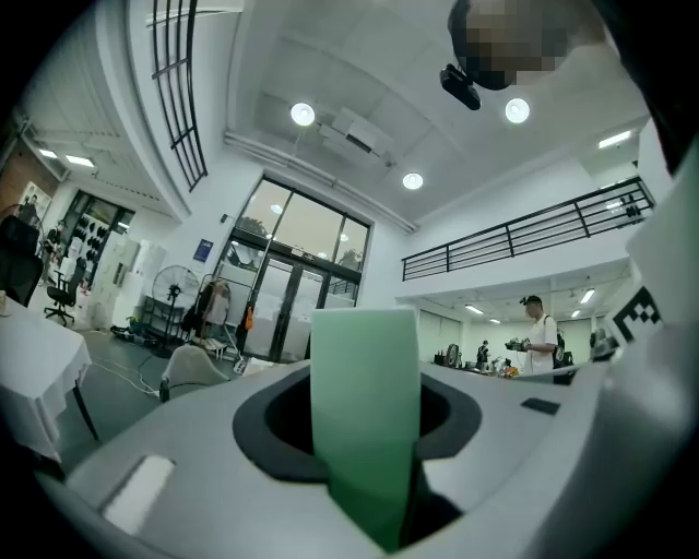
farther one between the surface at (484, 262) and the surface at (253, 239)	surface at (253, 239)
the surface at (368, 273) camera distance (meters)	4.4
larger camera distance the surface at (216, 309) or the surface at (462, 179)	surface at (462, 179)
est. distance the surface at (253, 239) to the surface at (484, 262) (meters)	4.9
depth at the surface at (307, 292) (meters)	3.8
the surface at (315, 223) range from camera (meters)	4.3
